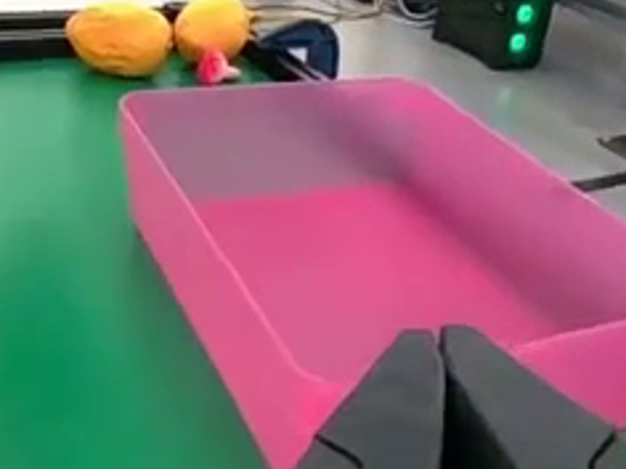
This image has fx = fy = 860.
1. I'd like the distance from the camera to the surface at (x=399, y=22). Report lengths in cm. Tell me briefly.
397.8cm or so.
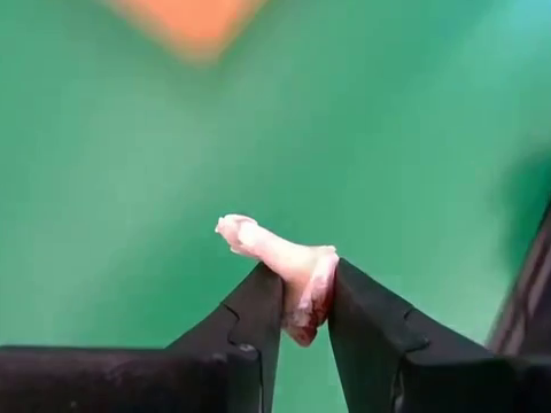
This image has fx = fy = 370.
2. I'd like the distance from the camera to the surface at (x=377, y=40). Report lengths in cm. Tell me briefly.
21.9cm or so.
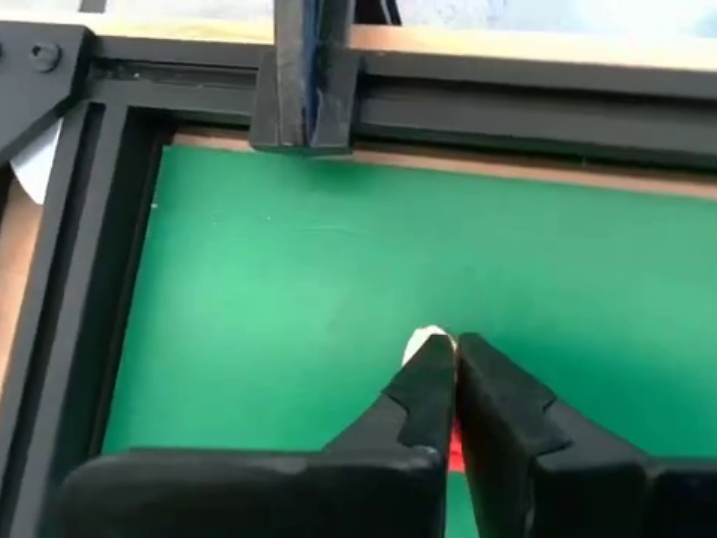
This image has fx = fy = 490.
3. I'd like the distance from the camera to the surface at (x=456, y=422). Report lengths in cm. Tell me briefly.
8.8cm or so.
